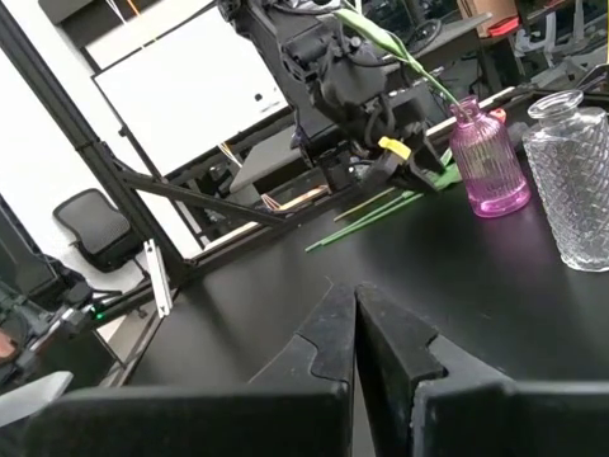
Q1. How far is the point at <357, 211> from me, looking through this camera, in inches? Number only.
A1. 26.9

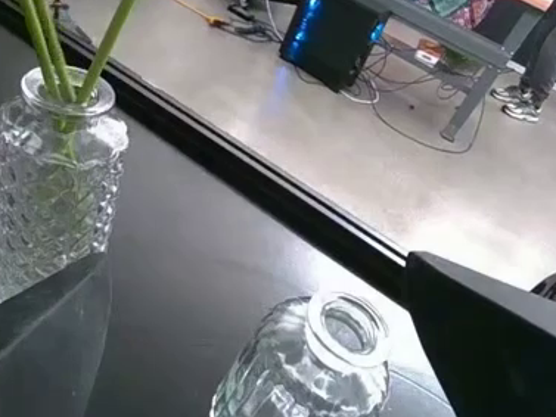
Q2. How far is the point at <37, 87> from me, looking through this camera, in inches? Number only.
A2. 6.7

